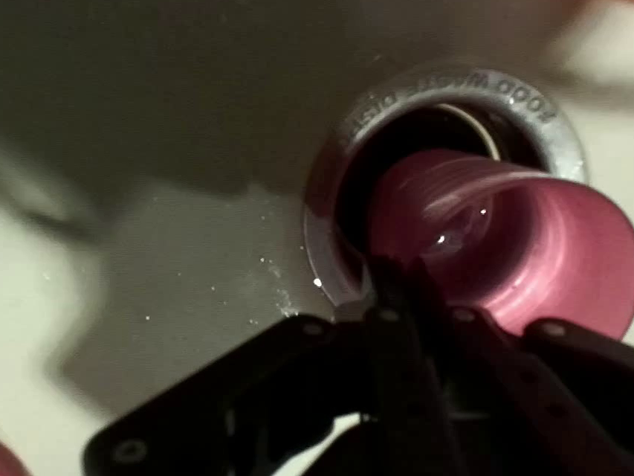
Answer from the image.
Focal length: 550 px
Distance of point (86, 190) relative to the magenta-pink cup seen at (592, 241)?
(A) 4.5 cm
(B) 32.6 cm
(C) 8.7 cm
(D) 16.8 cm
D
Please give distance of point (92, 91) from point (144, 370).
(A) 7.6 cm
(B) 14.9 cm
(C) 10.6 cm
C
Checking: how far is point (27, 457) from my camera right now?
(A) 41.6 cm
(B) 21.3 cm
B
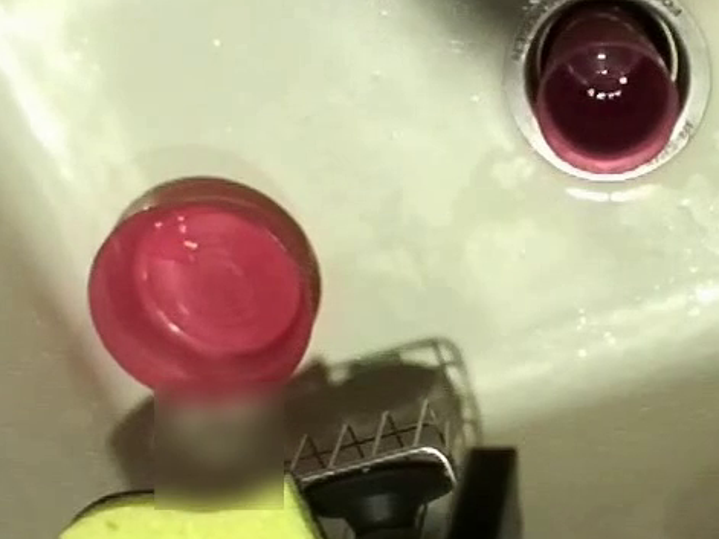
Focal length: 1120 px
Distance of the drain seen at (695, 75) relative to the cup seen at (606, 113)?
(A) 5.3 cm
(B) 2.8 cm
(C) 0.8 cm
(D) 1.5 cm
A
Please give distance of point (104, 5) from point (286, 527).
(A) 20.1 cm
(B) 29.4 cm
B
Checking: how far is point (434, 34) from my camera right now?
(A) 34.5 cm
(B) 62.4 cm
B
